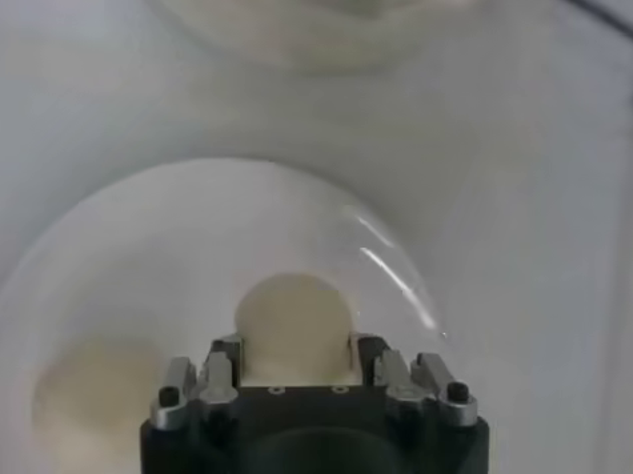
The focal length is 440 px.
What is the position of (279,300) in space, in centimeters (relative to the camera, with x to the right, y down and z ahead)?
(-1.9, 3.1, 21.6)

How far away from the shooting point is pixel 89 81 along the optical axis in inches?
10.33

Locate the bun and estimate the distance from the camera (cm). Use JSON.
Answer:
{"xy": [295, 313], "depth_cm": 21.5}

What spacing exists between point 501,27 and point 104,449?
0.412m

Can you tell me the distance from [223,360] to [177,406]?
42 millimetres

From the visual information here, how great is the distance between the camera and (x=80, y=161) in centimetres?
26.1

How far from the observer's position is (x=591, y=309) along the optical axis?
377 millimetres

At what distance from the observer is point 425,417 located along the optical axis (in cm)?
14.9

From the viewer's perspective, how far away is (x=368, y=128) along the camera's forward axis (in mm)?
317

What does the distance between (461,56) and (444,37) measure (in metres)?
0.019

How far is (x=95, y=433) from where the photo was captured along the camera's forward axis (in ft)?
0.857

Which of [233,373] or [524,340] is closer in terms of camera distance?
[233,373]

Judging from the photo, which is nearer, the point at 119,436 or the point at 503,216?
the point at 119,436

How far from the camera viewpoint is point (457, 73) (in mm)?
338

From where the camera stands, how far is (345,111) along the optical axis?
31.2cm

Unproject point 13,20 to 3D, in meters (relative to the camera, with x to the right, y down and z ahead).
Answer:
(-0.183, -0.131, 0.250)

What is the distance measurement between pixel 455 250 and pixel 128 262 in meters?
0.232

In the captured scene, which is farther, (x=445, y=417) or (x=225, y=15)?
(x=225, y=15)
